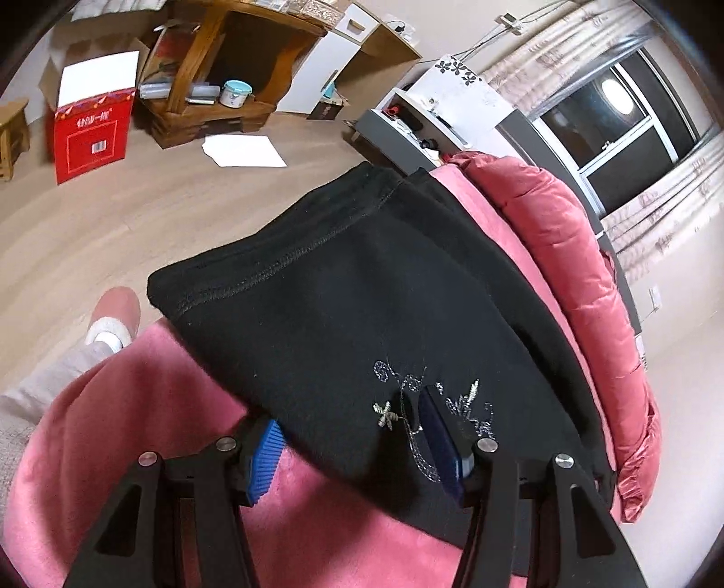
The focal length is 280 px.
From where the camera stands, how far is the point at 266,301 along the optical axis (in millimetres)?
123

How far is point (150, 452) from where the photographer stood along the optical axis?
0.200ft

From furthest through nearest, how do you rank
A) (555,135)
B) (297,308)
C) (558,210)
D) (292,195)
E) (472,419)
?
(555,135), (292,195), (558,210), (472,419), (297,308)

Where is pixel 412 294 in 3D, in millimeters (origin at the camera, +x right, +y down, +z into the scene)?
(36, -13, 175)

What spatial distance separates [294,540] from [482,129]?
6.209ft

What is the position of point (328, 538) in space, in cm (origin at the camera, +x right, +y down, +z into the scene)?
(-1.2, 9.6, 9.1)

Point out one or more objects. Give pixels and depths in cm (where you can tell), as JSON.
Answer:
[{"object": "floor", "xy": [90, 236]}, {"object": "rolled pink quilt", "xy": [579, 270], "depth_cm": 50.4}, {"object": "silver embroidery", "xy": [414, 443], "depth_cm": 12.3}, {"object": "pink bed", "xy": [150, 407], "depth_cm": 8.4}, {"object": "black pants", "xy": [345, 289], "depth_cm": 15.0}]

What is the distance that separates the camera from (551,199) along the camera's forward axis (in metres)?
0.482

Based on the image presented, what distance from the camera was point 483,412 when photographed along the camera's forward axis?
0.166 m

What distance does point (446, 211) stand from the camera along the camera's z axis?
0.760 ft

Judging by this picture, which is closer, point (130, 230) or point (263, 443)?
point (263, 443)

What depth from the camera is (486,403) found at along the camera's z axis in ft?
0.562

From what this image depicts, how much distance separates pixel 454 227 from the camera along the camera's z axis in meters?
0.229

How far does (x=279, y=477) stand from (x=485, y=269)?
0.228 meters

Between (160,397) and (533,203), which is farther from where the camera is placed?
(533,203)

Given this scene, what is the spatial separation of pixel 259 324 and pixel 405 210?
0.166 metres

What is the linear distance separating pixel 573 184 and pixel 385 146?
120.7 centimetres

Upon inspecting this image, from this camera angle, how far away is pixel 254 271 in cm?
12.9
